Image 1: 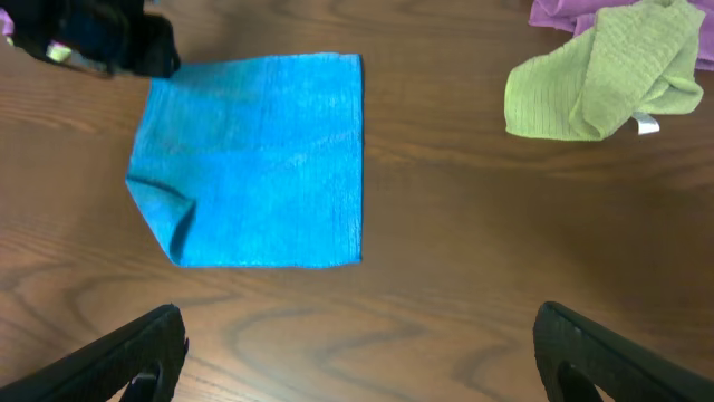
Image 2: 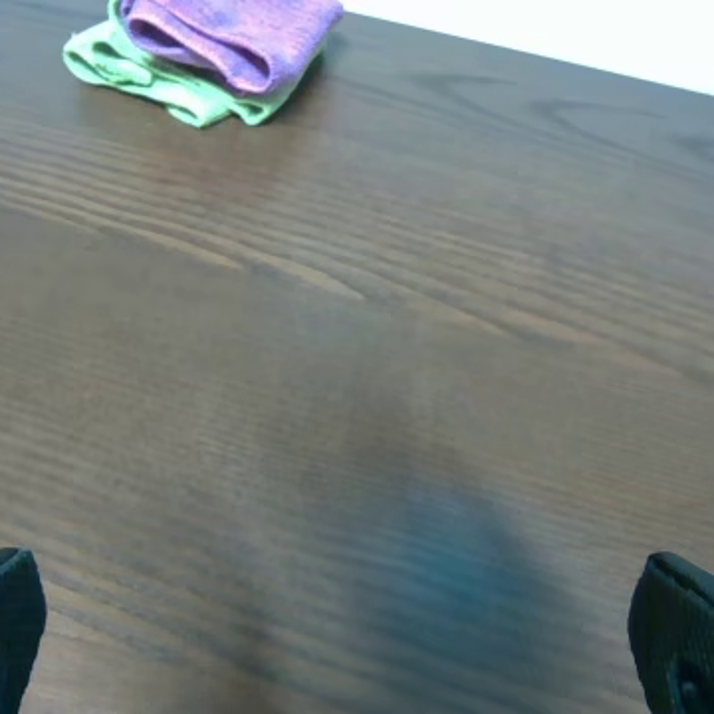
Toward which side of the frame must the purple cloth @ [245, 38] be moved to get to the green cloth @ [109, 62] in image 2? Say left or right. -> Left.
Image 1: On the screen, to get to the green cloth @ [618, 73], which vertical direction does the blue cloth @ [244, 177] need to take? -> Up.
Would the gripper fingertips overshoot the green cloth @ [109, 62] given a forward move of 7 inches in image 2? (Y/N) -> N.
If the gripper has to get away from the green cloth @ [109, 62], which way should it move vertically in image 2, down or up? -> Down.
